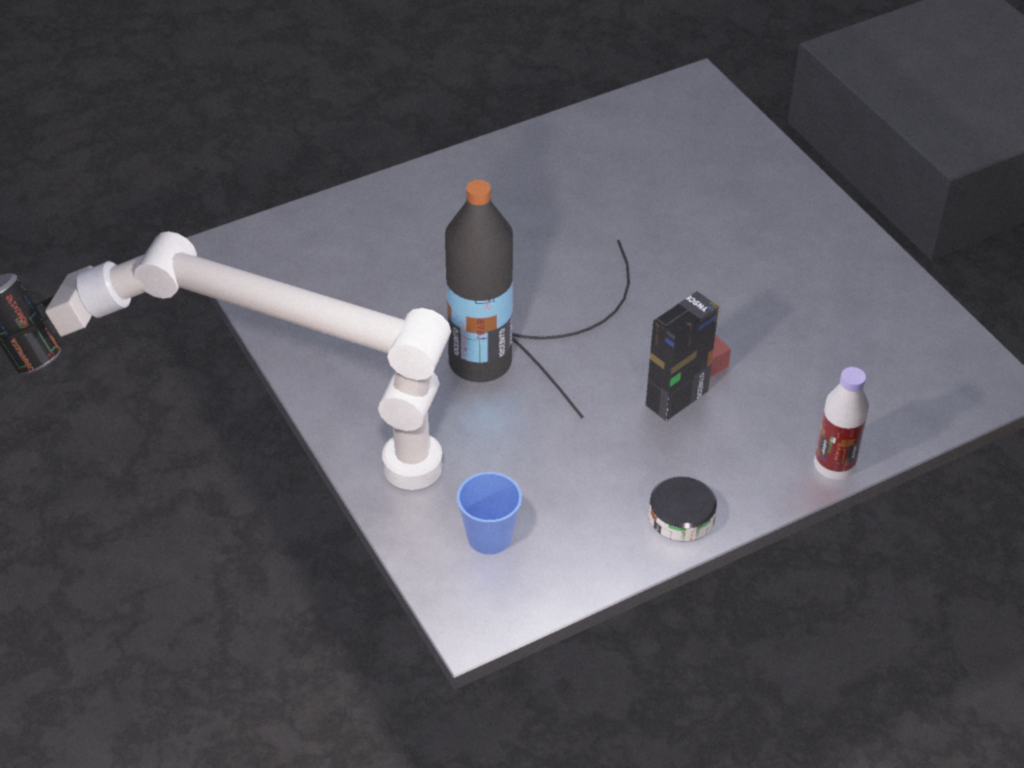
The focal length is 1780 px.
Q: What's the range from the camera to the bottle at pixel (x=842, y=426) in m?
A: about 2.24 metres
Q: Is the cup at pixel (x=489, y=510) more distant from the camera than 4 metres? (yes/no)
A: no
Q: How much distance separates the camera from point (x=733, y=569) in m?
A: about 3.05 metres
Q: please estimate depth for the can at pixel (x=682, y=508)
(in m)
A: about 2.23 metres
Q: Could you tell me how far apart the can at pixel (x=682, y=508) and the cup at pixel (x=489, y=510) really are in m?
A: about 0.24 metres
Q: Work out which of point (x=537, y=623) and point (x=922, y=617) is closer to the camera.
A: point (x=537, y=623)
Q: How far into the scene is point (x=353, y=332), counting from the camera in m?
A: about 2.16 metres
